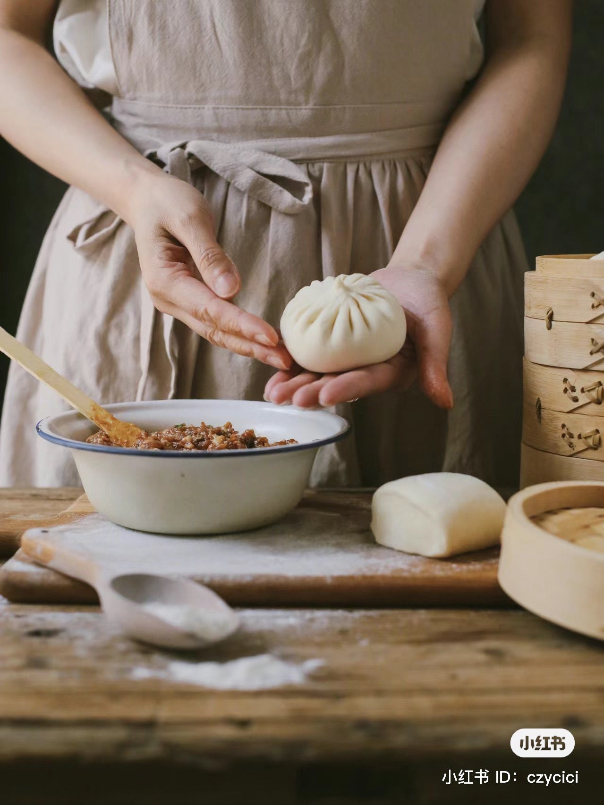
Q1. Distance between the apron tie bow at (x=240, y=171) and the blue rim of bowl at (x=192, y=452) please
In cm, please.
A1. 32.4 centimetres

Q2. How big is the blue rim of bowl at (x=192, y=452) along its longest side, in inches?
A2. 8.0 inches

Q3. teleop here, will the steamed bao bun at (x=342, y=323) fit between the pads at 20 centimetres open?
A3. yes

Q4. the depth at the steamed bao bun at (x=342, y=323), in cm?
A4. 91.6 centimetres

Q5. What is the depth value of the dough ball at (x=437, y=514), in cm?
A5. 81.0 centimetres

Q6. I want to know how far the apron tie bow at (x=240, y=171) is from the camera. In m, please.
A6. 1.057 metres

